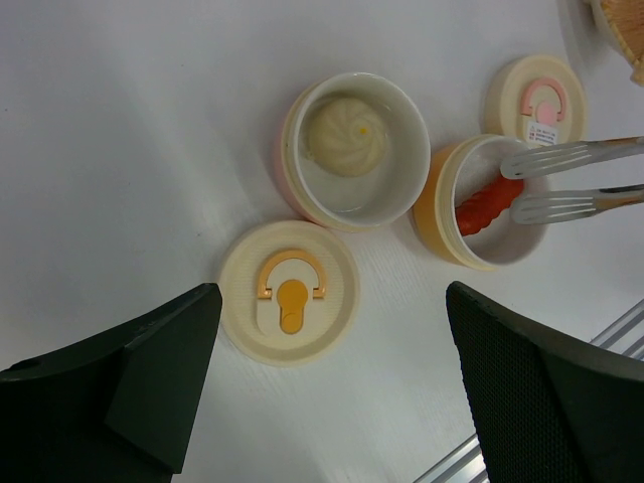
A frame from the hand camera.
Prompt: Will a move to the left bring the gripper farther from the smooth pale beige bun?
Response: yes

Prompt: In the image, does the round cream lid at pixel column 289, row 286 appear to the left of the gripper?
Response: yes

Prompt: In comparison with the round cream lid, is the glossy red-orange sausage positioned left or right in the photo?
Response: right

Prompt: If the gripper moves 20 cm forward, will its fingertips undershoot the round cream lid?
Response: no

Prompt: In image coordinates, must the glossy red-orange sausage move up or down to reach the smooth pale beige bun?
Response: up

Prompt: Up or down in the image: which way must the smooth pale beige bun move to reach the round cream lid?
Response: down

